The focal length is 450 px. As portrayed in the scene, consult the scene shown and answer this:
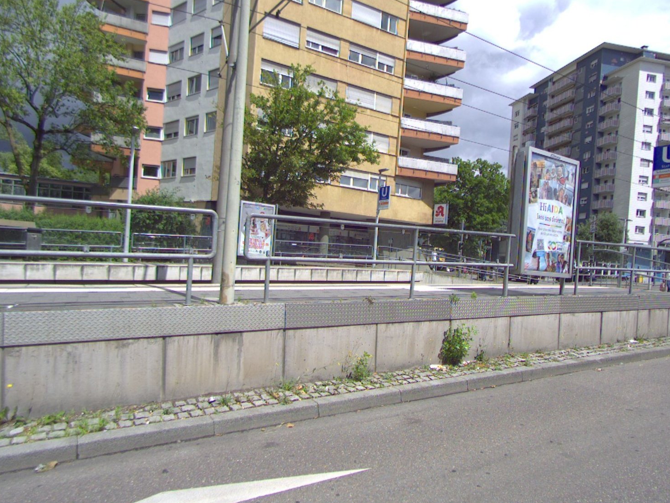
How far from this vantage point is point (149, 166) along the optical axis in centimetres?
3825

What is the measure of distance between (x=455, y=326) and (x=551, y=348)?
206cm

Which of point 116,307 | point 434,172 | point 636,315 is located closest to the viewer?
point 116,307

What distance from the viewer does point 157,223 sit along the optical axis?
2303cm

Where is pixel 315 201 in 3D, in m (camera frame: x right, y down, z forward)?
(-1.15, -2.82, 26.56)

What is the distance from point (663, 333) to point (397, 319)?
259 inches

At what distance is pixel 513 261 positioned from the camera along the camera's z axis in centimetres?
676

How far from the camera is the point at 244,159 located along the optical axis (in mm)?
22962

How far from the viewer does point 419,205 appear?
112 feet

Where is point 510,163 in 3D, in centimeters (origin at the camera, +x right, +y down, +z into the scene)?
(267, -128, 682)

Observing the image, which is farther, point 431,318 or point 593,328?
point 593,328

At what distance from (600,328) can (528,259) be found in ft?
7.40

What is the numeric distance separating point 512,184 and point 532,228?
0.74m

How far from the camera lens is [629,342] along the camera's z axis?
25.3 ft

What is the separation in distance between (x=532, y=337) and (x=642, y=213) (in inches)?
3393

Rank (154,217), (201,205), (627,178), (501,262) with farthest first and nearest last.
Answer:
(627,178) → (154,217) → (501,262) → (201,205)

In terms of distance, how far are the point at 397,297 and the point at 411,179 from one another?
29.4 meters

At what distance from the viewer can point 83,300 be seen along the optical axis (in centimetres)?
424

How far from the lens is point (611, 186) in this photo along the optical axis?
261 ft

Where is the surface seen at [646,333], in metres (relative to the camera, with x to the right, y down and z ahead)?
(6.06, 1.53, 8.69)

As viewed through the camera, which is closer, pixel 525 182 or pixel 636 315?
pixel 525 182

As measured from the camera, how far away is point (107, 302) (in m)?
4.18

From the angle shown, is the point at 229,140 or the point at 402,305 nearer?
the point at 229,140
